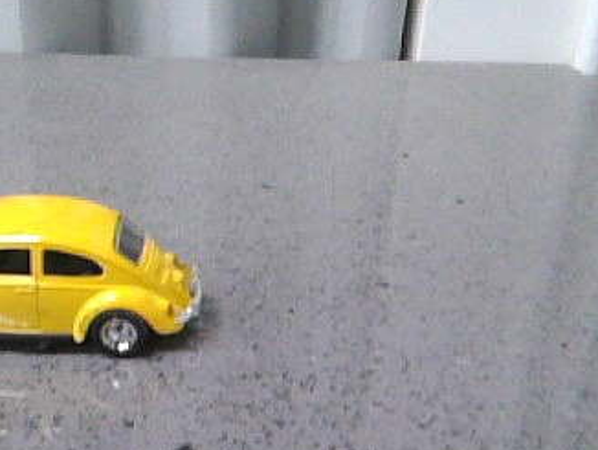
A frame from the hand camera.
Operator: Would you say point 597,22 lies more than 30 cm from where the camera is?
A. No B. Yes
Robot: B
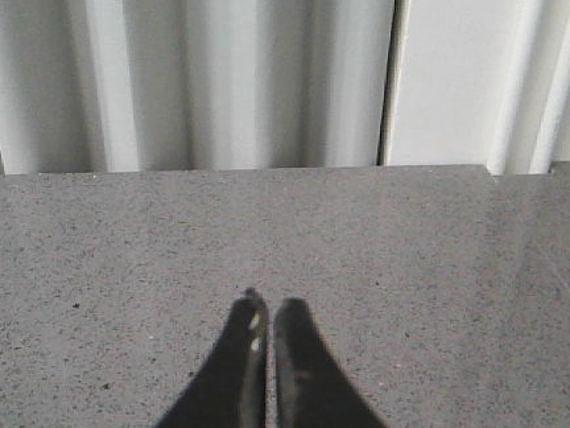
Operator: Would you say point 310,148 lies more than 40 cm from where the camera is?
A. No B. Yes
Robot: B
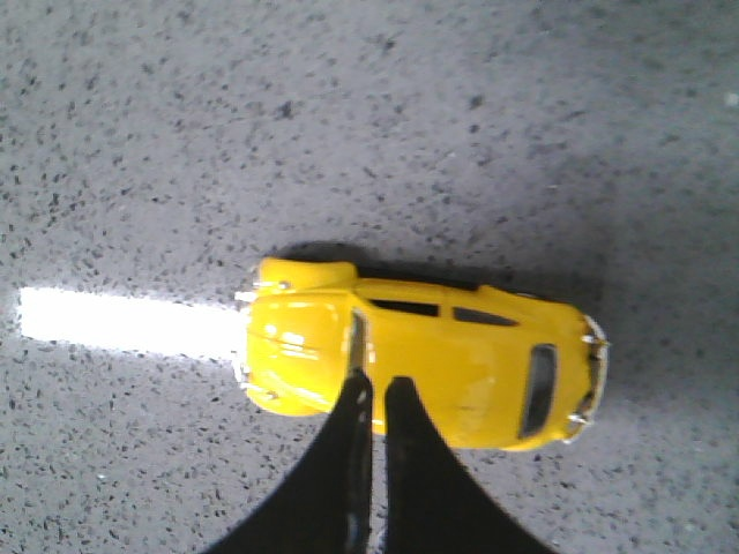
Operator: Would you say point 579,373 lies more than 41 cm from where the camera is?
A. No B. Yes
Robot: A
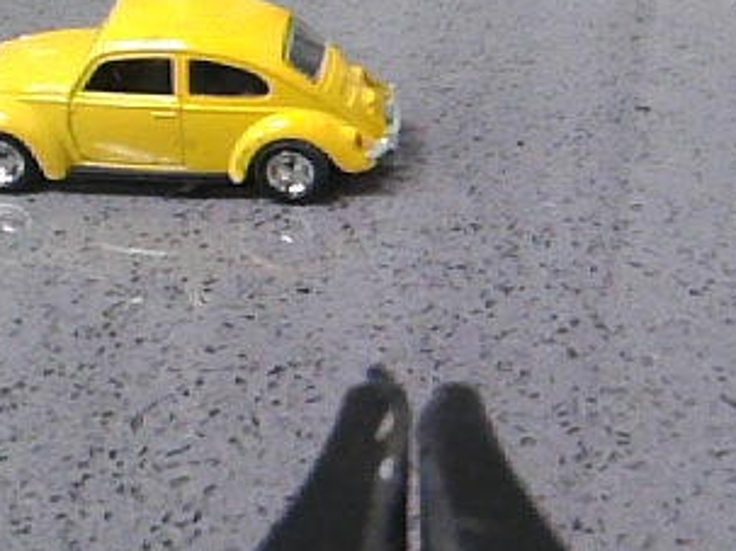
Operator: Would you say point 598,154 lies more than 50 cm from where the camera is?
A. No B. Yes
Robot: A
